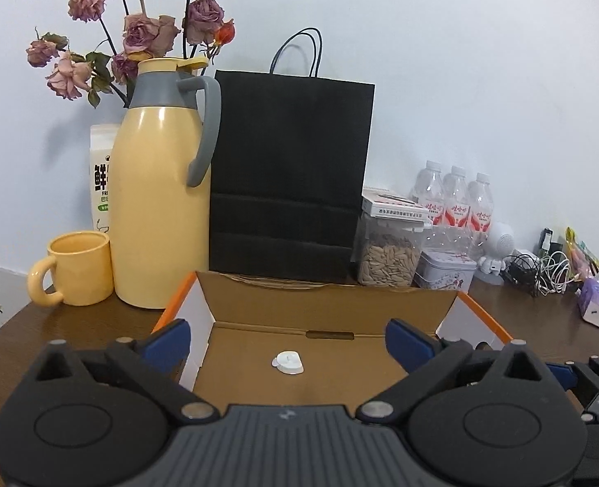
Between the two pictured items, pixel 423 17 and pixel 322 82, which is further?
pixel 423 17

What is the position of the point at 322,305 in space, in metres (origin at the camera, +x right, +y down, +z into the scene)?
(0.026, 0.069, 0.341)

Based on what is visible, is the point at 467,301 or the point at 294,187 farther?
the point at 294,187

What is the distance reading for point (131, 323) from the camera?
316 millimetres

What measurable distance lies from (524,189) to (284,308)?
639mm

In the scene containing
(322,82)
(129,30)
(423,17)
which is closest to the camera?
(129,30)

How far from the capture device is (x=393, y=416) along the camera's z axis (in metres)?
0.058

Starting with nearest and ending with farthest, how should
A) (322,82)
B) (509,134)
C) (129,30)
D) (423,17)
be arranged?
1. (129,30)
2. (322,82)
3. (423,17)
4. (509,134)

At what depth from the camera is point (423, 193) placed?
559 millimetres

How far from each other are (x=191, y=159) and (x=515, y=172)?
67.5 centimetres

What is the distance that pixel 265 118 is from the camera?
0.436 meters

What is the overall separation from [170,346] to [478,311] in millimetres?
322

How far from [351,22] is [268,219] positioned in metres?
0.413

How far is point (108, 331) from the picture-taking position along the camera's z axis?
292 mm

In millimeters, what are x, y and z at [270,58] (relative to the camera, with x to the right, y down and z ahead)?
(-51, -342, 490)

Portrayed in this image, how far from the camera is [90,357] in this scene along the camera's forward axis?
0.255ft

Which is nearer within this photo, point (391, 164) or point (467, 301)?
point (467, 301)

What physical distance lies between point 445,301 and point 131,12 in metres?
0.768

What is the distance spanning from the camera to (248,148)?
17.65 inches

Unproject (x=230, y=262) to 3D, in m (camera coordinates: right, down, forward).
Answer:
(-0.111, 0.031, 0.490)

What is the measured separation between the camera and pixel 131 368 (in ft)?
0.237

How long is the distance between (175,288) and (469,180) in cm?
59.2

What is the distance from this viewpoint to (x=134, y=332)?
0.302 meters
